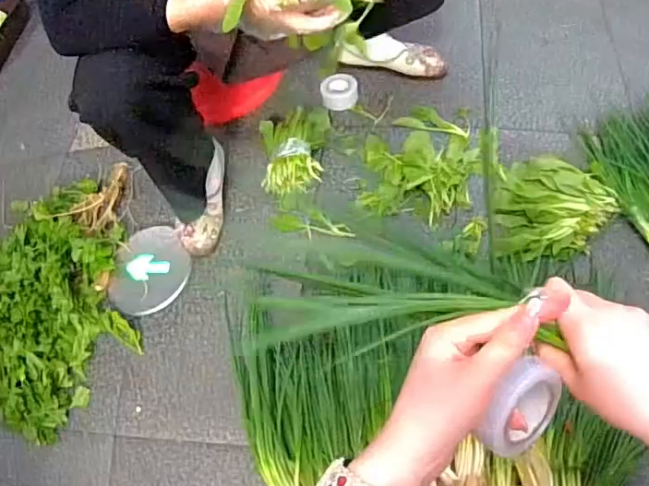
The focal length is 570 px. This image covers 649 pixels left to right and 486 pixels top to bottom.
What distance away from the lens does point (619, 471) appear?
683 mm

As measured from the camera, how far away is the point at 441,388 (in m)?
0.293

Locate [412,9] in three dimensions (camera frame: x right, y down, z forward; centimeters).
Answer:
(15.9, -49.2, 110.1)

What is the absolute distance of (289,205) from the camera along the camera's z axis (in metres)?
1.008

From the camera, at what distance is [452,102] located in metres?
1.113

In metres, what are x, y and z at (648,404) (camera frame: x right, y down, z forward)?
(0.184, 0.088, 0.276)

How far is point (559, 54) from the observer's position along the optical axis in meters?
1.179

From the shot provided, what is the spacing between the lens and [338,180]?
104.3cm

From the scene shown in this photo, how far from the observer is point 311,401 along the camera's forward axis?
0.803 m

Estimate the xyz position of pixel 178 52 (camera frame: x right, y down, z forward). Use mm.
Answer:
(-223, -290, 800)

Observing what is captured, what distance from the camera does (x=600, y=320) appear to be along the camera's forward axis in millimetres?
305

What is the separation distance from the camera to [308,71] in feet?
4.035

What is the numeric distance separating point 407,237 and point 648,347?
66.9cm
